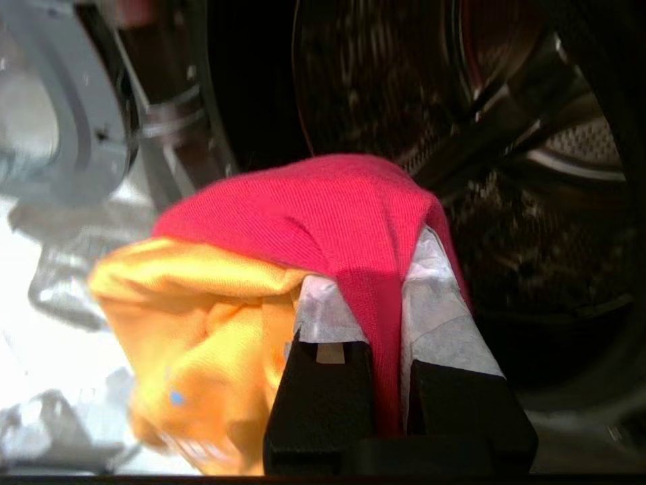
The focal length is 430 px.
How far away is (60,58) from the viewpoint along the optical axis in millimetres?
390

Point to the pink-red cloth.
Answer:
[334,222]

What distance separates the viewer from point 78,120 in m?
0.45

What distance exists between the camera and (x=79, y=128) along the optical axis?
45.4 centimetres

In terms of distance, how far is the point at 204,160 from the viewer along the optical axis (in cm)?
51.5

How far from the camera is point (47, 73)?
0.41m

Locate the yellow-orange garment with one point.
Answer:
(206,329)
